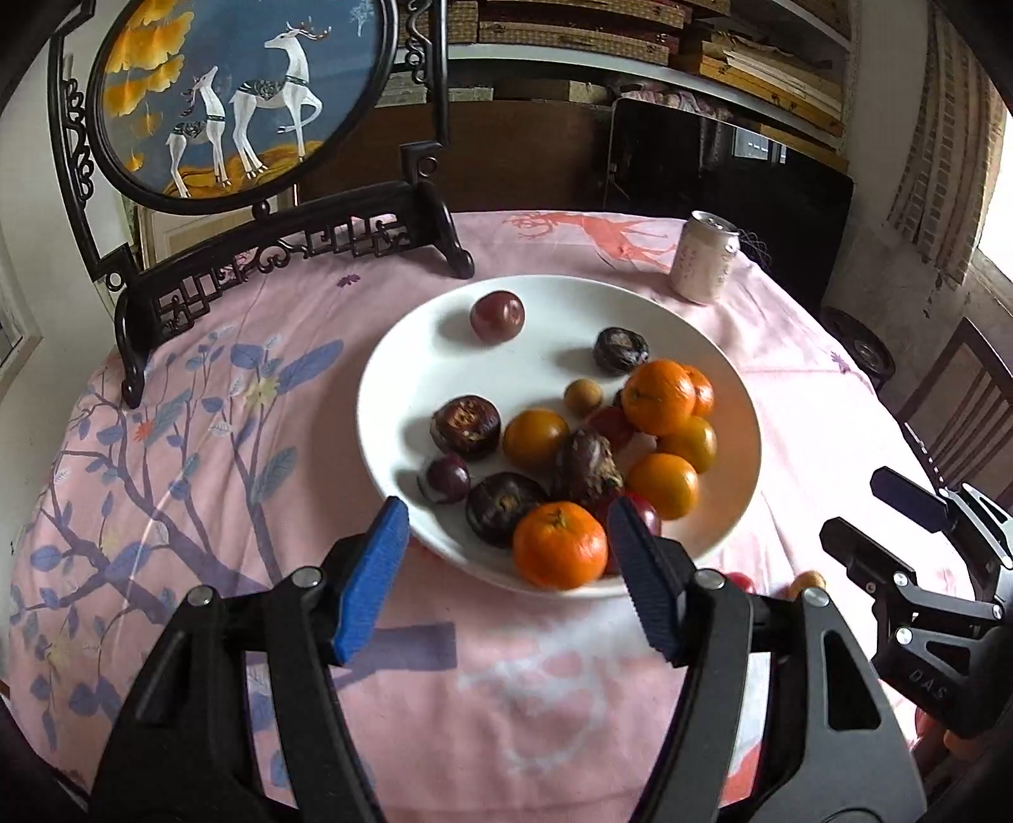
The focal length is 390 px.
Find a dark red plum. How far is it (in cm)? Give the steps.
Position in the image: (497, 315)
Endpoints: (471, 326), (524, 308)
Size in pixels = √((524 − 471)² + (326 − 308)²) = 56 px
Actual size ≈ 4.1 cm
Distance = focal length × actual size ÷ size in pixels = 390 × 4.1 ÷ 56 = 28.6 cm
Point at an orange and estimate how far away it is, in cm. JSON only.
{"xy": [659, 397], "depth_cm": 18.8}
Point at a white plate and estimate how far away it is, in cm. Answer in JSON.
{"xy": [558, 323], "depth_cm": 31.1}
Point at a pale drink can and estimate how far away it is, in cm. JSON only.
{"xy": [704, 264], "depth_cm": 34.0}
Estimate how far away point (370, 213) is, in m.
0.35
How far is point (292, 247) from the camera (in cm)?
33.2
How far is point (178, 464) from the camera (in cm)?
21.1
